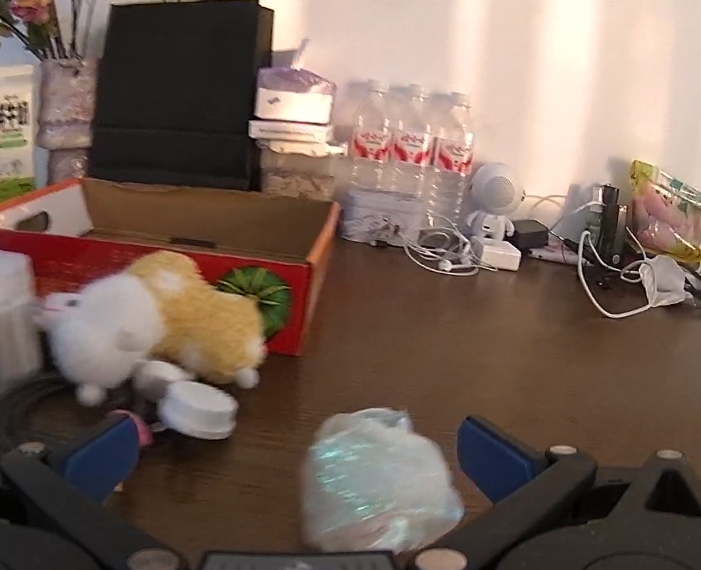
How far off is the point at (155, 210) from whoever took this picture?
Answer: 55.8 centimeters
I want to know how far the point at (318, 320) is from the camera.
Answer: 42.5 centimeters
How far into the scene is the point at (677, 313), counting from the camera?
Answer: 59.6 centimeters
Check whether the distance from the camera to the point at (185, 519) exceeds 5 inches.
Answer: yes
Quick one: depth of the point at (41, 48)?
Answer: 60.8 centimeters
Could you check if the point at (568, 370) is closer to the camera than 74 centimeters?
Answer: yes
